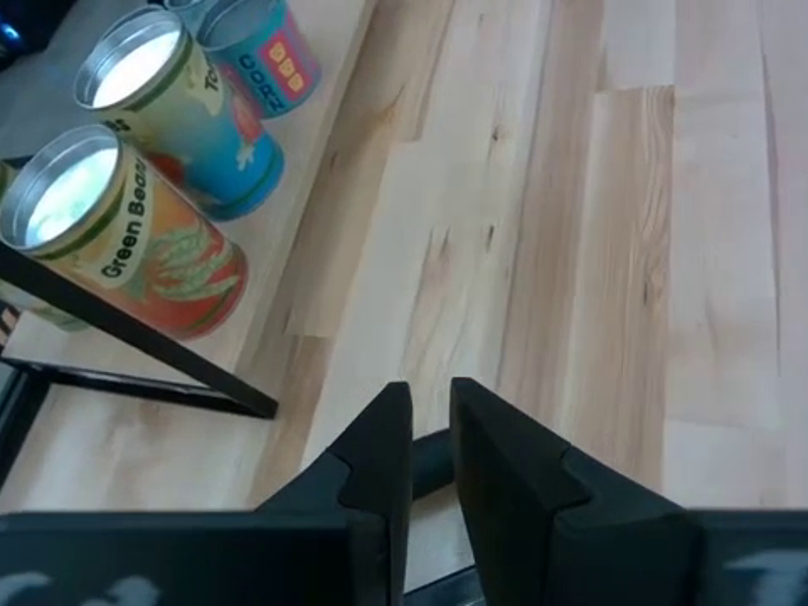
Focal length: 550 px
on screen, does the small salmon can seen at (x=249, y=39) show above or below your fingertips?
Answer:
above
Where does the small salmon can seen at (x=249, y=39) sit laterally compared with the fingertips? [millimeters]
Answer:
left: 87
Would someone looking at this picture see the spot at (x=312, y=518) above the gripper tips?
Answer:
no
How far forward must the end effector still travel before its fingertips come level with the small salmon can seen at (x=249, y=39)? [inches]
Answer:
10.3
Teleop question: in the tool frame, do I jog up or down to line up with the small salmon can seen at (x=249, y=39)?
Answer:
up
